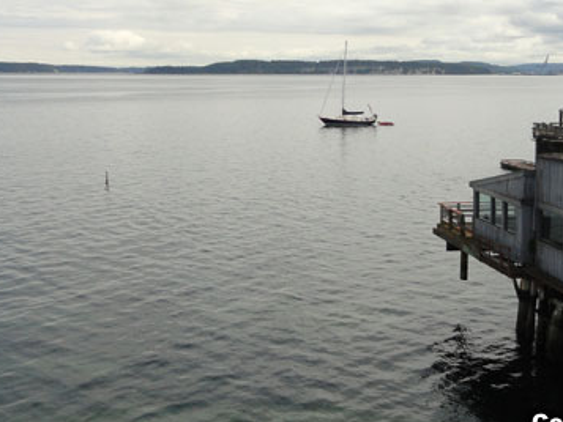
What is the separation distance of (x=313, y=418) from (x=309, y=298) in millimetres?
13195

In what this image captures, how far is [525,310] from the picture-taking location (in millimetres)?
33743

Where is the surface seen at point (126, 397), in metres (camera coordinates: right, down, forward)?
(-5.15, 6.24, 29.05)

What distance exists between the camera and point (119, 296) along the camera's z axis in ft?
133

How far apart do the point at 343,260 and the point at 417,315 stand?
413 inches

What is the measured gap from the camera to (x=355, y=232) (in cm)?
5611

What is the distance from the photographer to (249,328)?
3618cm

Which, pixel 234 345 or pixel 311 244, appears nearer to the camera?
pixel 234 345

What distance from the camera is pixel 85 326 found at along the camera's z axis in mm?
36082

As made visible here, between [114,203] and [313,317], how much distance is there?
33.7m

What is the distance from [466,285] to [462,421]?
1583 centimetres

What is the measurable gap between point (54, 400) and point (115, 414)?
244cm

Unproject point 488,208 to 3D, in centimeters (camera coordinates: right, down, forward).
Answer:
(859, -10, 3557)

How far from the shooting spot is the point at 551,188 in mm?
29393

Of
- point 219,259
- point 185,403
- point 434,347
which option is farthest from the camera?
point 219,259

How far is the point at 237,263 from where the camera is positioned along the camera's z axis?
47158 mm

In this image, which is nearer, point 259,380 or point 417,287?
point 259,380

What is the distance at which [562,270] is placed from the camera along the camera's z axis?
95.3 feet

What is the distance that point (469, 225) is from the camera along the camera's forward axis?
3695 cm

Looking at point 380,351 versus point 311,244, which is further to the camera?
point 311,244

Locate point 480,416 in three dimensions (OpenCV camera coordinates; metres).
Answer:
(6.46, 6.68, 27.98)

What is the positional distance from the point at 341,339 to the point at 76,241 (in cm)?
2349

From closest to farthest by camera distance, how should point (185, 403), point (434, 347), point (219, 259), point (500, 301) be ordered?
point (185, 403) → point (434, 347) → point (500, 301) → point (219, 259)
